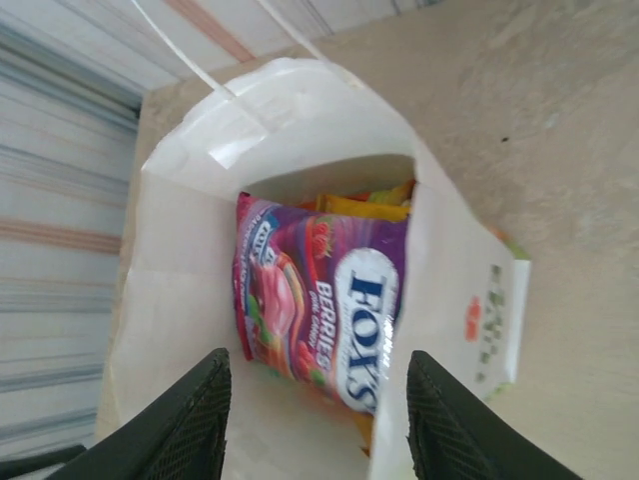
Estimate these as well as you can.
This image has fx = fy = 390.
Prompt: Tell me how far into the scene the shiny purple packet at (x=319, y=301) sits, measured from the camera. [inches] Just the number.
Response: 9.0

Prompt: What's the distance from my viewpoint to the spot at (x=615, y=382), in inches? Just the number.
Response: 11.9

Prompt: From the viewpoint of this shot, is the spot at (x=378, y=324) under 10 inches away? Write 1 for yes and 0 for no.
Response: 1

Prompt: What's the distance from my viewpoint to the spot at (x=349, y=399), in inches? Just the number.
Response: 8.6

